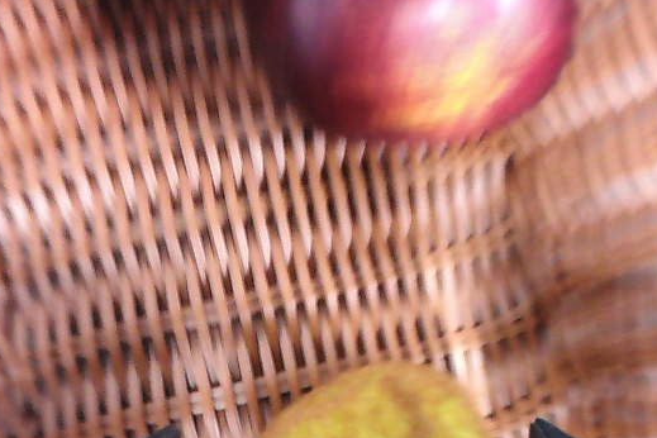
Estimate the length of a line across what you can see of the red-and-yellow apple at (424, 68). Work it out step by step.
Actual size ≈ 5.9 cm
Edge pixels: (266, 68), (561, 68)
Size in pixels = 561 - 266 = 295 px
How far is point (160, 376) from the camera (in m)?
0.14
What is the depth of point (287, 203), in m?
0.15
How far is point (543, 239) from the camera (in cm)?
14.6
